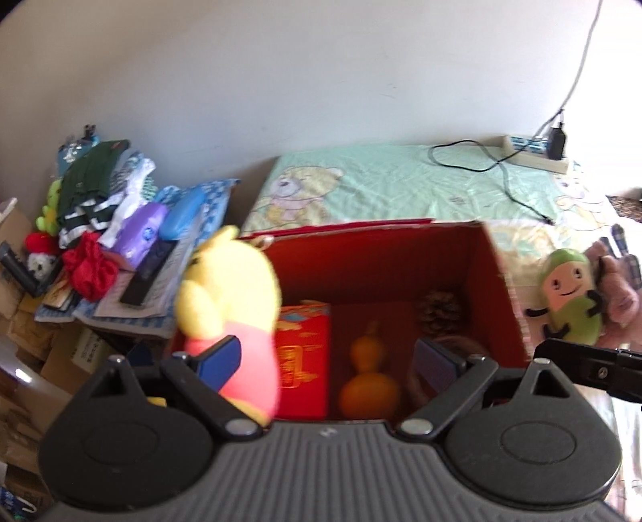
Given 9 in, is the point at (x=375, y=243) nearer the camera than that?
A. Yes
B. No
B.

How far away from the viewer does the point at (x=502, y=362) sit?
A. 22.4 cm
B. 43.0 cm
A.

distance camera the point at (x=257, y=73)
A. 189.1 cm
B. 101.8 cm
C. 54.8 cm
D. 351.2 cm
C.

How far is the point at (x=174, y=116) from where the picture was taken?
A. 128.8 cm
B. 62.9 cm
B.

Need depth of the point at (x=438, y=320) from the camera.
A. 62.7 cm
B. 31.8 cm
B.

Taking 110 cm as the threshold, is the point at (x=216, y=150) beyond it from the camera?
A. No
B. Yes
A.

